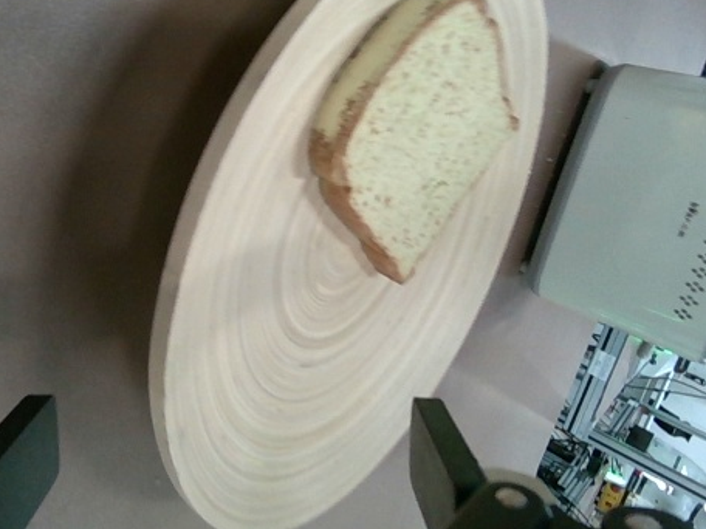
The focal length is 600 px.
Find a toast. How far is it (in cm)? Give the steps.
Position in the image: (421, 124)
Edges: (341, 220), (488, 15)
Apparent span = √((488 - 341)² + (220 - 15)²) = 252 px
True span ≈ 11.0 cm
Depth = focal length · true span / apparent span = 600 · 11.0 / 252 = 26.2 cm
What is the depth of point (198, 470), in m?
0.224
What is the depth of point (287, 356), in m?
0.284
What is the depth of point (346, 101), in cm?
22.8
